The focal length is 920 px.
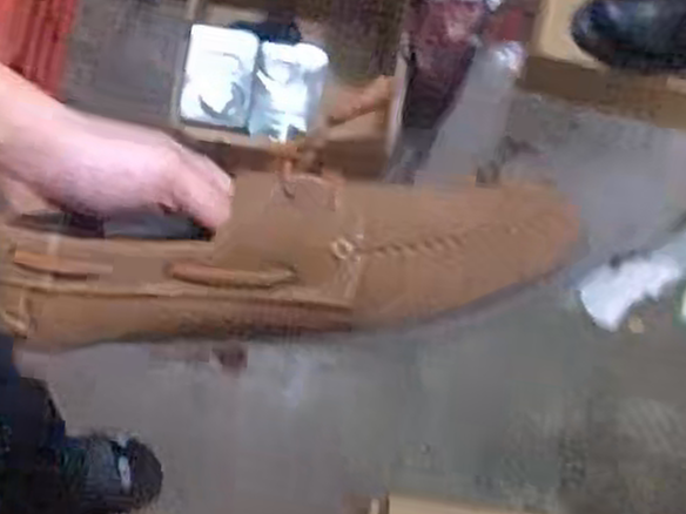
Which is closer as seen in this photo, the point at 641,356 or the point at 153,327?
the point at 153,327

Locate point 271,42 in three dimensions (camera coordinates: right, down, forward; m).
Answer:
(-0.107, -0.323, 1.359)

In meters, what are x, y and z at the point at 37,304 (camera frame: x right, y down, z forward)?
(-0.139, 0.022, 0.405)

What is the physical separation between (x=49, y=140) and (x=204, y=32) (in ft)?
3.23

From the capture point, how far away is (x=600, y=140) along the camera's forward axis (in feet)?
4.23

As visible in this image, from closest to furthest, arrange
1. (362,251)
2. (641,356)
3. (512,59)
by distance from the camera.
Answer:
1. (362,251)
2. (512,59)
3. (641,356)

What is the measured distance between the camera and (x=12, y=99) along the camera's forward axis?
1.400 ft

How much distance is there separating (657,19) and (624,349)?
2.064 feet

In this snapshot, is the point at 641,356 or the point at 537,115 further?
the point at 641,356

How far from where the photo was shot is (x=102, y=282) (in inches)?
15.75

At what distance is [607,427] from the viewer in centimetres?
153.9

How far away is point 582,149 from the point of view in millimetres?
1310

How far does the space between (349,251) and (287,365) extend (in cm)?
107.9

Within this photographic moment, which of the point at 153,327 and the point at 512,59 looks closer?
the point at 153,327

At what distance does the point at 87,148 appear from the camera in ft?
1.41

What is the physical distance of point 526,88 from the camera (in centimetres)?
126.1

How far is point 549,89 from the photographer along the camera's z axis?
4.161 feet

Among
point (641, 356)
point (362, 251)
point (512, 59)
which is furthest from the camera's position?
point (641, 356)

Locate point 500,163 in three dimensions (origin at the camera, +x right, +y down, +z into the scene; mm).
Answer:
(223, -137, 1358)

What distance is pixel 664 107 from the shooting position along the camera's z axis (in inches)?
47.65

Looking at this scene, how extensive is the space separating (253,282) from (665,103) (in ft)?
3.08

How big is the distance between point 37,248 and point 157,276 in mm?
59

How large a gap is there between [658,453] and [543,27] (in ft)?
2.36
